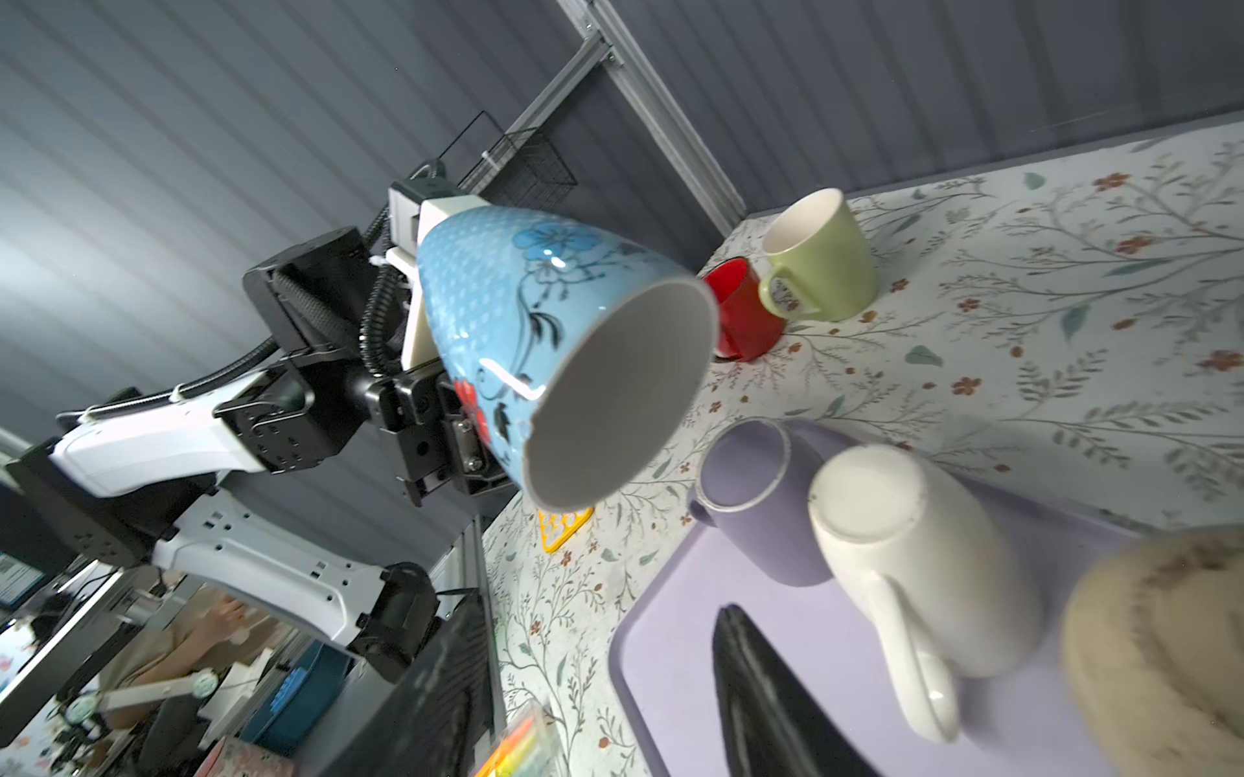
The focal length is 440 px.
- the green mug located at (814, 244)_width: 9.7 cm
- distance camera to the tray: 19.6 cm
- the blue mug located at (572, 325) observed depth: 10.5 cm
